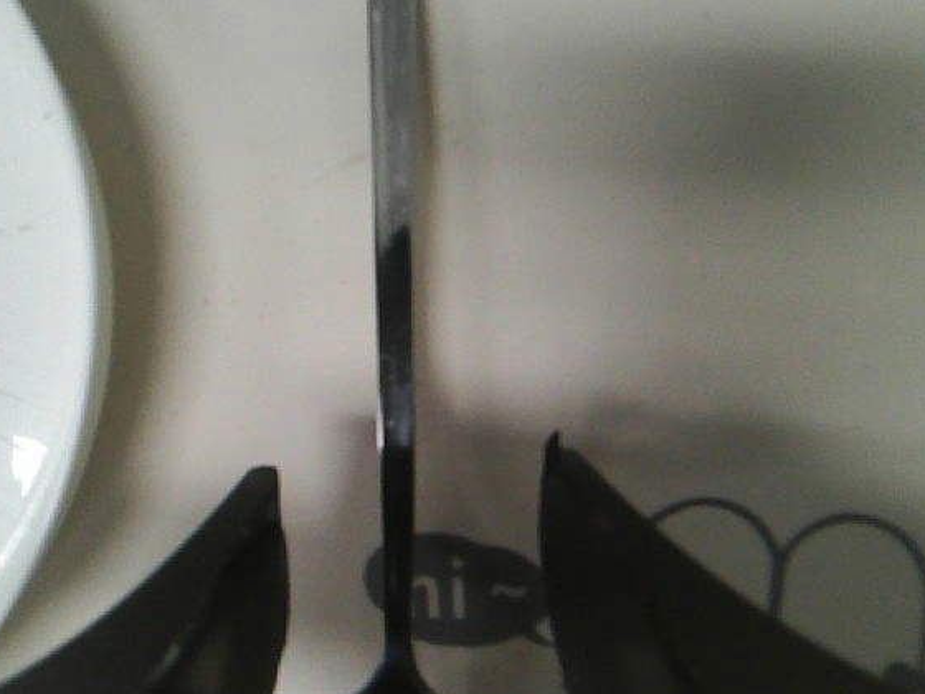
<question>how far is the hand from the spoon @ (397, 688) at the finger tips
(A) 41 mm
(B) 90 mm
(C) 61 mm
(D) 133 mm</question>
<answer>A</answer>
